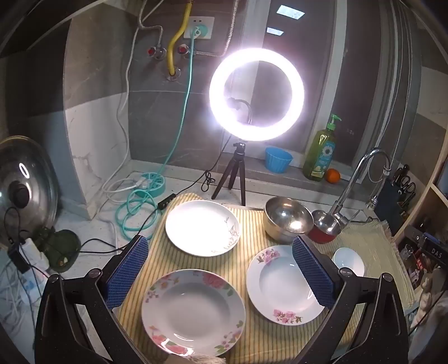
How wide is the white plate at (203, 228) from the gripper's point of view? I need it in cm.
18.1 centimetres
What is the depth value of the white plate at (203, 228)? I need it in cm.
42.5 centimetres
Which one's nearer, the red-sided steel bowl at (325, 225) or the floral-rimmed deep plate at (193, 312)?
the floral-rimmed deep plate
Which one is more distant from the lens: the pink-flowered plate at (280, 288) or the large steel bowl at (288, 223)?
the large steel bowl
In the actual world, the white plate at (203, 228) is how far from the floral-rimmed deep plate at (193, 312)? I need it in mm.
215 millimetres
